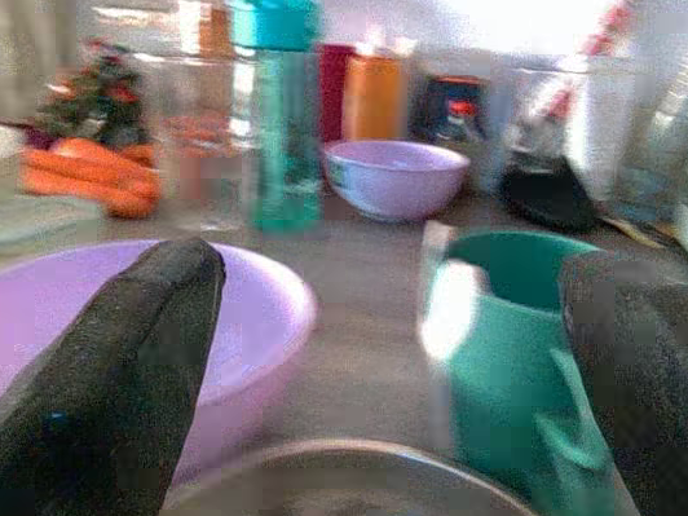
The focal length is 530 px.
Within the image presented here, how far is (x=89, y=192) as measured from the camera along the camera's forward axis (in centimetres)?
45.7

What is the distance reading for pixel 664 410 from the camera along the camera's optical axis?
0.07 m

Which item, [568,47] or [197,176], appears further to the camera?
[568,47]

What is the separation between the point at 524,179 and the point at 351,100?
211 millimetres

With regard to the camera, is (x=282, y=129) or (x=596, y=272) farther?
(x=282, y=129)

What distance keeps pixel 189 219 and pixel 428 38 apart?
0.40 metres

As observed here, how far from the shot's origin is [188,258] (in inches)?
3.33

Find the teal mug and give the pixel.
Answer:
(521, 353)

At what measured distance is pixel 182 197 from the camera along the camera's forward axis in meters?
0.40

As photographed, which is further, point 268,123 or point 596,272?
point 268,123

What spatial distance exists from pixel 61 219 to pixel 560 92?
1.624ft

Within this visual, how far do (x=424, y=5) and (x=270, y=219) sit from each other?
14.71 inches

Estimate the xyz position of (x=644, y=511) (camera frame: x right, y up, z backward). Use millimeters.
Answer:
(43, -36, -73)

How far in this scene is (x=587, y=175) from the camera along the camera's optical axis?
53.1cm

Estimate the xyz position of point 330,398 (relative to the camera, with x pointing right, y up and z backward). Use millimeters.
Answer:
(-6, -68, -257)

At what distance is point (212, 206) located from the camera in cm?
40.9

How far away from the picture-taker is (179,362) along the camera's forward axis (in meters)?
0.08

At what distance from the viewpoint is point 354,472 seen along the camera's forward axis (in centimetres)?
18.1
